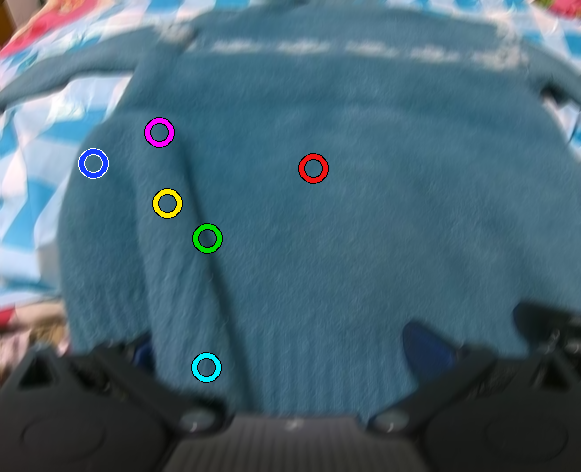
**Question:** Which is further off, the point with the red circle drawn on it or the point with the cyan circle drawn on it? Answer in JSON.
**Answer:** {"value": "point with the red circle drawn on it"}

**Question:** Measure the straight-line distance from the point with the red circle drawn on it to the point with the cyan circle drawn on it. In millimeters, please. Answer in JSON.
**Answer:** {"value_mm": 137}

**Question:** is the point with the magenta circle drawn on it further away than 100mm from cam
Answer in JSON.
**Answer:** {"value": true}

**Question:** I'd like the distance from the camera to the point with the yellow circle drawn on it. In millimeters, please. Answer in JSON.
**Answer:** {"value_mm": 133}

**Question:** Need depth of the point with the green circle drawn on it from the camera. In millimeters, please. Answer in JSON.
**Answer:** {"value_mm": 160}

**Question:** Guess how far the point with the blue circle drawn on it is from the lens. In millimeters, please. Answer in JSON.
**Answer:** {"value_mm": 161}

